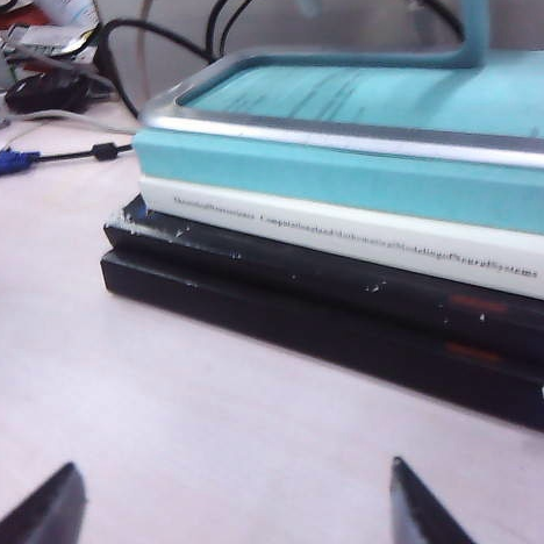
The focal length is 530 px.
How far is the books near x=401, y=207 from the end effector fingertips? Answer: 0.181 metres
